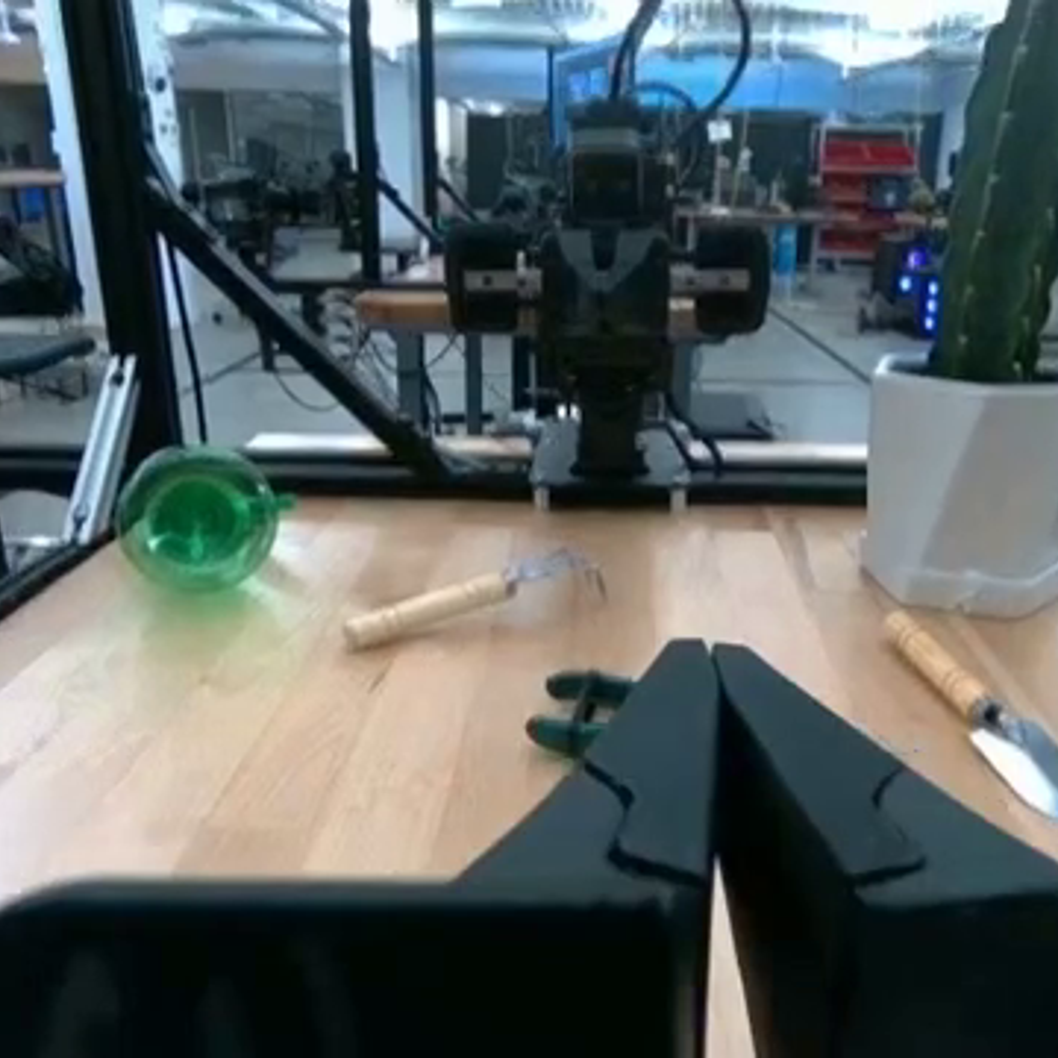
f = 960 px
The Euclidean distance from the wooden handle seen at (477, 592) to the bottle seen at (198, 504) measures 0.179 m.
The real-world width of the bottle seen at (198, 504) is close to 0.086 m.
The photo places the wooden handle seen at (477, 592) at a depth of 0.550 m.
